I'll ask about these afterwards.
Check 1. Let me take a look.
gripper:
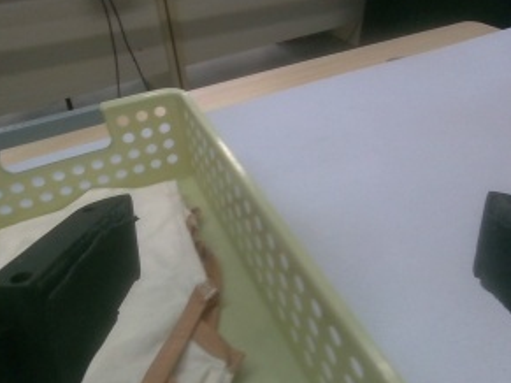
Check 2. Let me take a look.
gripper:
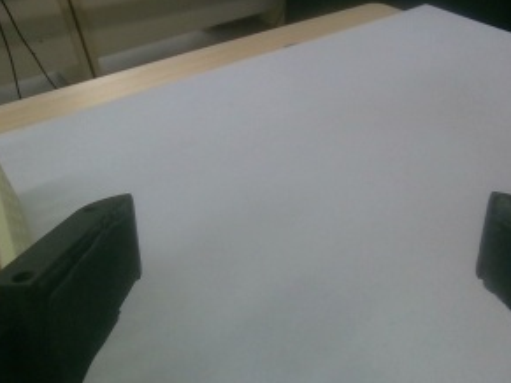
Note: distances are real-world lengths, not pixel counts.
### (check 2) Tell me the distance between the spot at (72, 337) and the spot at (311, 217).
Around 213 mm.

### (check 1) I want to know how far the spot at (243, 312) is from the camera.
243 mm, roughly.

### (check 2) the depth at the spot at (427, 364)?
That's 194 mm.

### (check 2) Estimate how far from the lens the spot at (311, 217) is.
I'd estimate 269 mm.

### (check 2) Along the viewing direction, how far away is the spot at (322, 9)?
Maybe 1430 mm.

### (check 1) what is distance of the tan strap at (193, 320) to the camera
227 mm from the camera.

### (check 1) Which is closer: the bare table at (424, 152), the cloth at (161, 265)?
I'd say the cloth.

